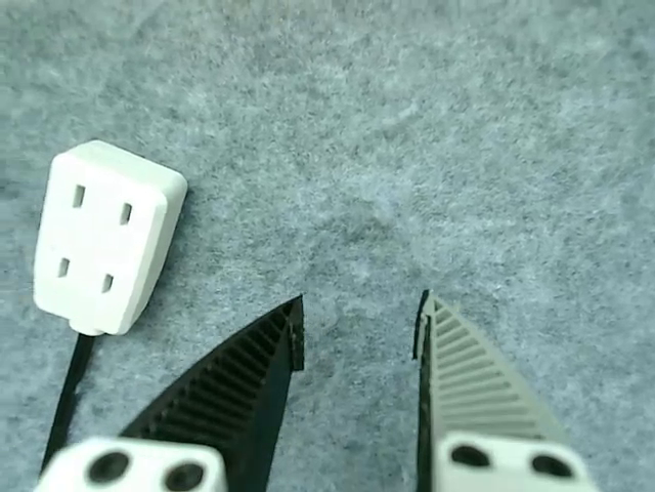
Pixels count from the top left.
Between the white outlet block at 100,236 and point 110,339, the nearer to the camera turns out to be the white outlet block at 100,236.
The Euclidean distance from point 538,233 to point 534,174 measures 19 millimetres.
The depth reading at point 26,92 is 130 millimetres.
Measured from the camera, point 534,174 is 139 millimetres away.
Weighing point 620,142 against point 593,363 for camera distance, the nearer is point 620,142.
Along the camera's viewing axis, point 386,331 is 156 millimetres out.
